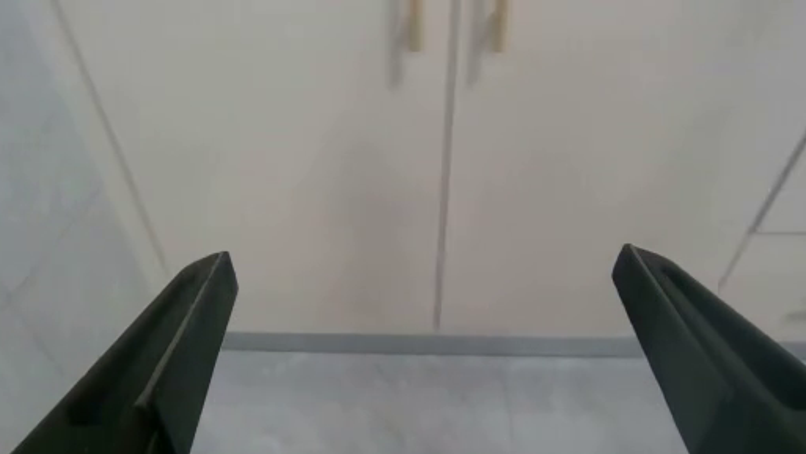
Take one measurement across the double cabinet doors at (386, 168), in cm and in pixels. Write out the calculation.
Real span: about 76.8 cm
Edge pixels: (129, 168), (783, 168)
Apparent span = 783 - 129 = 654 px
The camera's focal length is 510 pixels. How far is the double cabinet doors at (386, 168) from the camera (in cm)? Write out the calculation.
Depth = focal length * real span / apparent span = 510 * 76.8 / 654 = 59.9 cm
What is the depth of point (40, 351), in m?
0.540
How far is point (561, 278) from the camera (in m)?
0.703
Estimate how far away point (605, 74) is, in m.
0.510
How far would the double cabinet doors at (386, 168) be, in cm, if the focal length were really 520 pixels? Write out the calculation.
Depth = focal length * real span / apparent span = 520 * 76.8 / 654 = 61.1 cm
